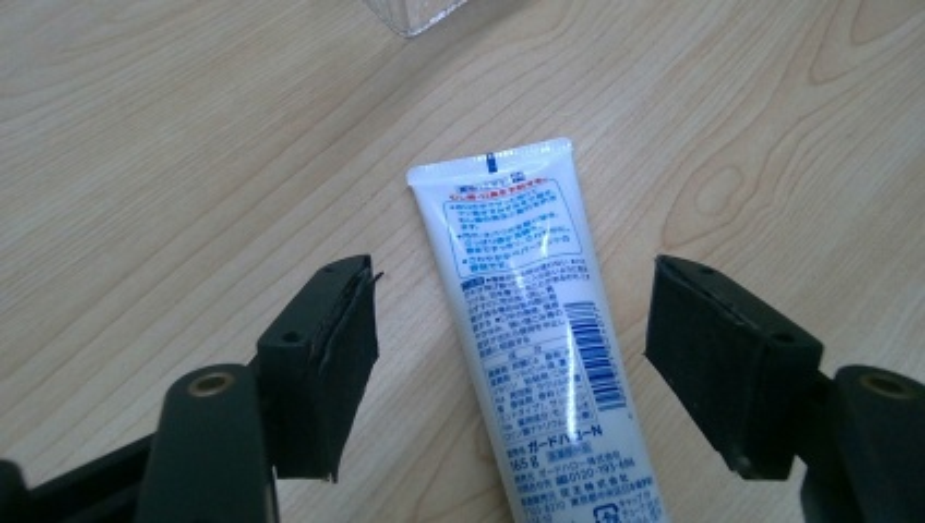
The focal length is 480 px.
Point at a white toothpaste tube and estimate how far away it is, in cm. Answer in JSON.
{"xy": [498, 199], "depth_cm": 17.0}
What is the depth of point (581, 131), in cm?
18.6
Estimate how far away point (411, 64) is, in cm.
19.5
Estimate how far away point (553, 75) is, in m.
0.193
